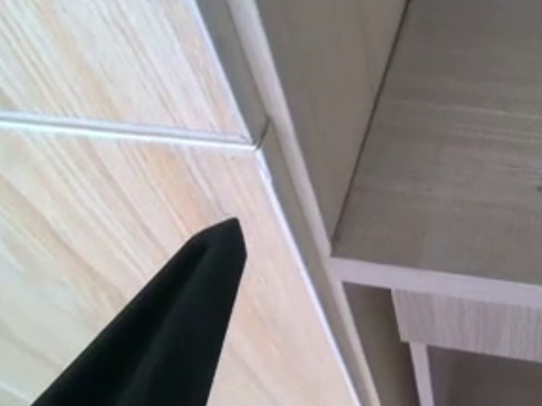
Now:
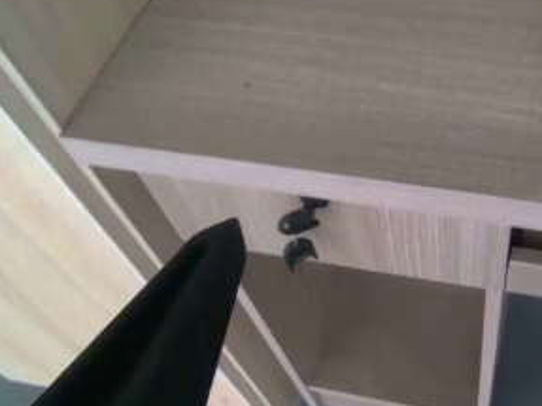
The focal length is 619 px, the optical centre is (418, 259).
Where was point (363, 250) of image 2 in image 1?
out of view
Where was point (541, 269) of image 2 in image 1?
out of view
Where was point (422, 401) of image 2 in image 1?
out of view
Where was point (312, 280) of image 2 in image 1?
hidden
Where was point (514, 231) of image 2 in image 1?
out of view
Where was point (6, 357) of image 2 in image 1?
out of view
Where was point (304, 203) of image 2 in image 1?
out of view
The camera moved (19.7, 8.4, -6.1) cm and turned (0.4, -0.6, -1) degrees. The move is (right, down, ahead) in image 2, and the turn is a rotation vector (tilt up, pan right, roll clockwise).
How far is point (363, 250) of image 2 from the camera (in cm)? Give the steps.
Same point in image 1: out of view, so can't triangulate
Depth by eye ≈ 48.6 cm
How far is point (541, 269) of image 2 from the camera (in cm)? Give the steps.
Same point in image 1: out of view, so can't triangulate
Depth by eye ≈ 46.0 cm
